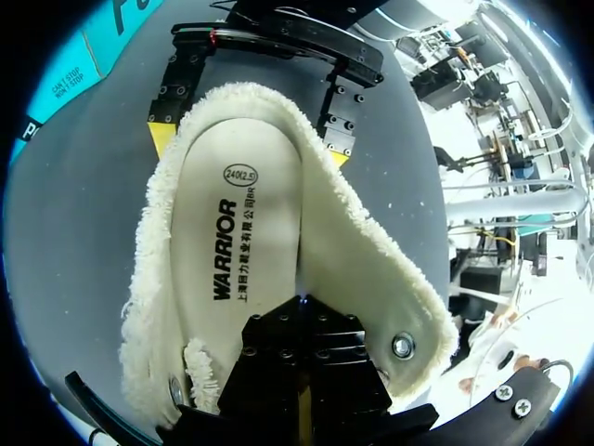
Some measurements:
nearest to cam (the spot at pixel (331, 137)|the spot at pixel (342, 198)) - The spot at pixel (342, 198).
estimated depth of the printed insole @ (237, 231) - 9.6 centimeters.
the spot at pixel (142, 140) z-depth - 9.2 centimeters.
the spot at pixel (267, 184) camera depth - 9.9 centimeters.
